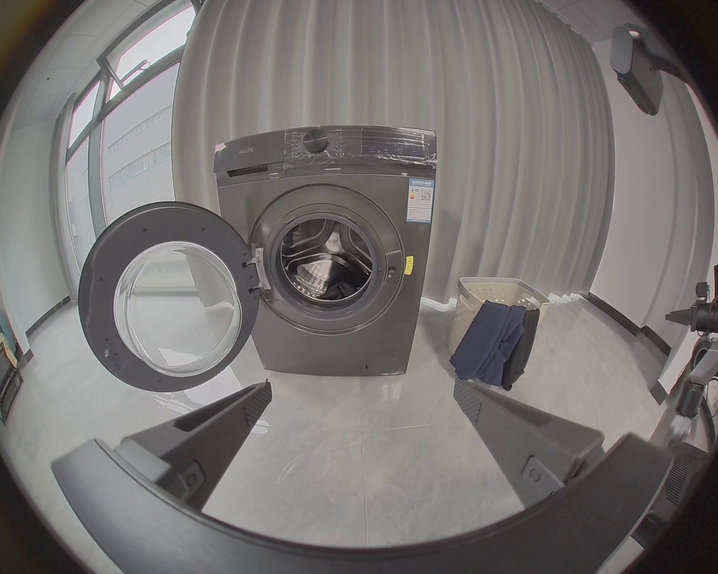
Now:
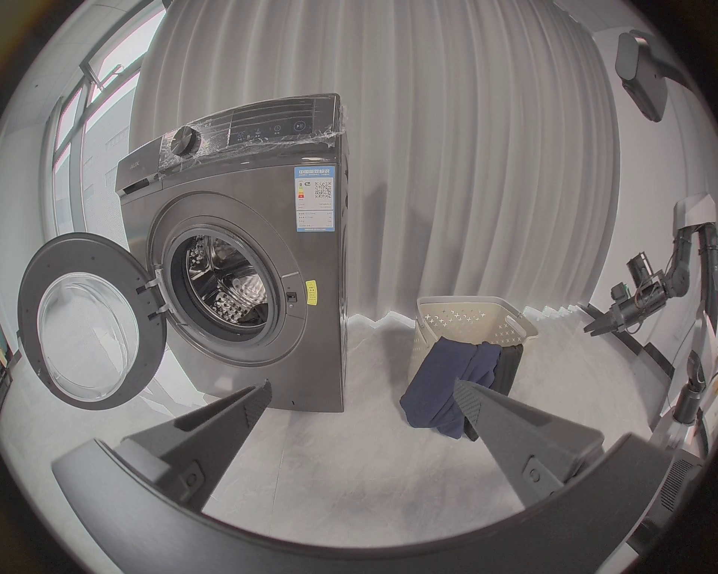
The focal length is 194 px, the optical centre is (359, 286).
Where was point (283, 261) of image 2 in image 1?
[390, 242]
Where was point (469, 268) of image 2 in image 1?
[488, 258]
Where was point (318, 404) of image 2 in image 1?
[388, 366]
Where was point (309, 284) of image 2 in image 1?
[408, 258]
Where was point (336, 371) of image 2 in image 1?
[411, 330]
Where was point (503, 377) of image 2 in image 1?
[528, 333]
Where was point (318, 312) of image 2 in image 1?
[411, 280]
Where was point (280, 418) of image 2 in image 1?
[352, 384]
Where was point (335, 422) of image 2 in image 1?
[399, 382]
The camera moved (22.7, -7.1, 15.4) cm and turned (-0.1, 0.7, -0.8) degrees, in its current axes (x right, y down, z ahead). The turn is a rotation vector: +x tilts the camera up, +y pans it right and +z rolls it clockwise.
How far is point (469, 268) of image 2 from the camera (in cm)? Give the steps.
Match in image 1: (488, 258)
Lens distortion: too large to triangulate
Depth ≈ 95.2 cm
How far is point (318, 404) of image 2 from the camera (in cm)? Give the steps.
Match in image 1: (388, 366)
Lens distortion: too large to triangulate
Depth ≈ 55.6 cm
